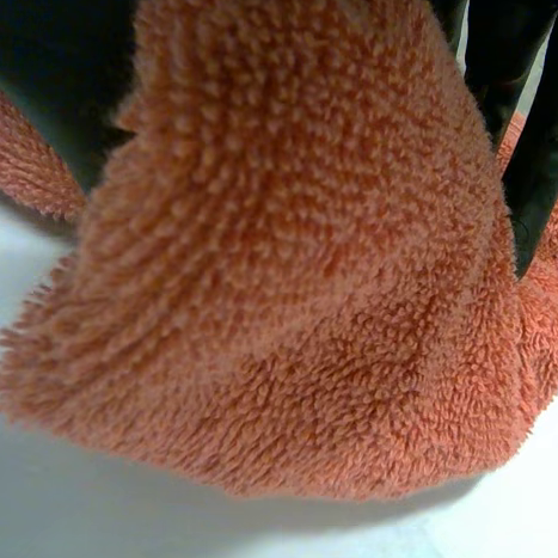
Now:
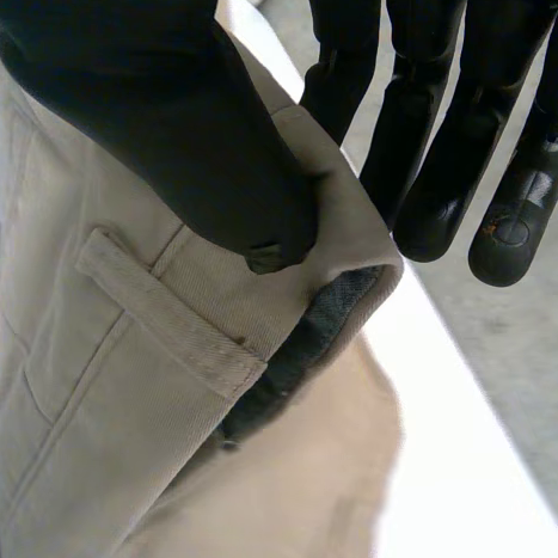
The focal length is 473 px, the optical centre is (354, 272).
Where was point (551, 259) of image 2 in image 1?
out of view
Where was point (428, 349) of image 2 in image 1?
out of view
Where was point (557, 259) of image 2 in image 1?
out of view
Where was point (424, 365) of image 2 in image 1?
out of view
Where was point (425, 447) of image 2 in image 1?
out of view
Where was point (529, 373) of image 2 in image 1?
out of view
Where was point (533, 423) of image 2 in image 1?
out of view
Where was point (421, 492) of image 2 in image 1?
out of view
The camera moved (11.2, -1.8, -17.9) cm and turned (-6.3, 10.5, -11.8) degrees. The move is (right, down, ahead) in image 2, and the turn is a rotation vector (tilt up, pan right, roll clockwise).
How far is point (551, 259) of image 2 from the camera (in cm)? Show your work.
In image 1: out of view, so can't triangulate
Estimated depth: about 68.5 cm
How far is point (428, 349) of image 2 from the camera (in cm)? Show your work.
In image 1: out of view, so can't triangulate
Estimated depth: about 65.6 cm
